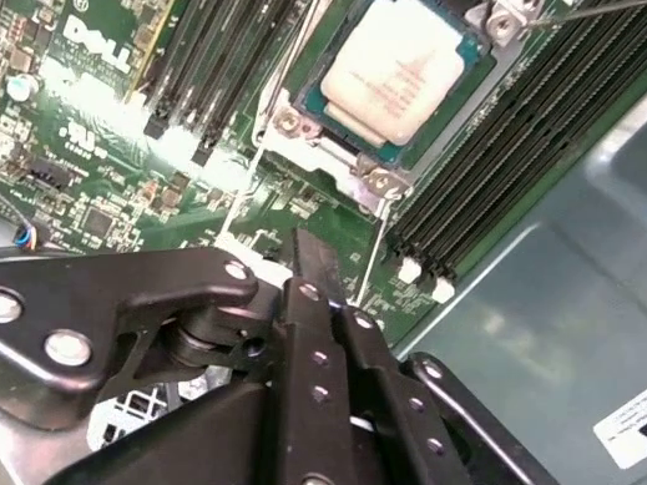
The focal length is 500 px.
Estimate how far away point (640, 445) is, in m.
0.140
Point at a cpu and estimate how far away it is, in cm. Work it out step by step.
Pixel: (399, 75)
Edge pixels: (349, 37), (440, 103)
Span in pixels = √((440 − 349)² + (103 − 37)²) = 112 px
Actual span ≈ 4.3 cm
Distance from the camera = focal length × actual span ÷ span in pixels = 500 × 4.3 ÷ 112 = 19.2 cm
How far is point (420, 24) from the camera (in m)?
0.176
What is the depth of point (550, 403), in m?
0.171
